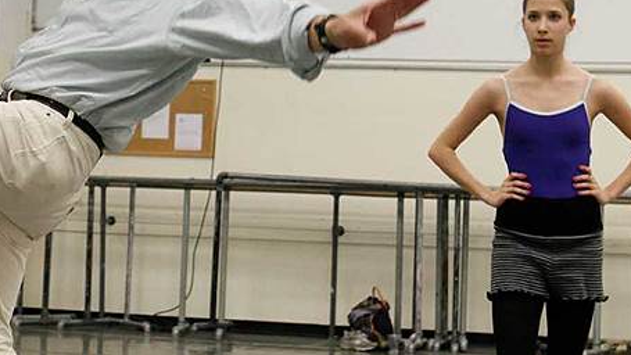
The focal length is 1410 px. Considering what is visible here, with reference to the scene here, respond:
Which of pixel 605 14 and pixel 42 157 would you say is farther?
pixel 605 14

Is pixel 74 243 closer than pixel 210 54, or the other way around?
pixel 210 54

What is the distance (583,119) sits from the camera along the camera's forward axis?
3907 millimetres

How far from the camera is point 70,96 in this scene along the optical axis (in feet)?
9.17

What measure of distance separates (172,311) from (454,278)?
2263 millimetres

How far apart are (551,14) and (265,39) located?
5.00ft

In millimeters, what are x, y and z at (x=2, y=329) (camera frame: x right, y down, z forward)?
(-650, 315, 2879)

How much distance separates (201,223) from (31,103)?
8.30m

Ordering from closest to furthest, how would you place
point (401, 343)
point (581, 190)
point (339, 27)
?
point (339, 27) → point (581, 190) → point (401, 343)

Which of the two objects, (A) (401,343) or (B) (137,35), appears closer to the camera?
(B) (137,35)

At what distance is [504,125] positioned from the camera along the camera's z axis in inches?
157

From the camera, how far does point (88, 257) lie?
10.5 metres

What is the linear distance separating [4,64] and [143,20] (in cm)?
840

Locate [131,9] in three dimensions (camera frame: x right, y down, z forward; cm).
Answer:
(-37, -34, 283)

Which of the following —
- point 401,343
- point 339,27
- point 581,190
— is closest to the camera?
point 339,27

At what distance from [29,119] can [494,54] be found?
832cm

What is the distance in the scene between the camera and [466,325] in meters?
10.6

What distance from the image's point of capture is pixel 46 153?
2732 mm

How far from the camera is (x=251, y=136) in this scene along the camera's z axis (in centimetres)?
1101

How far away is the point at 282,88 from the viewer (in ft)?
36.1

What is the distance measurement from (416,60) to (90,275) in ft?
9.76

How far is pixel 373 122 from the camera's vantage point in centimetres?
1090

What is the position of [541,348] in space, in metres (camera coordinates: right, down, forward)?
(1.55, 1.18, 9.88)
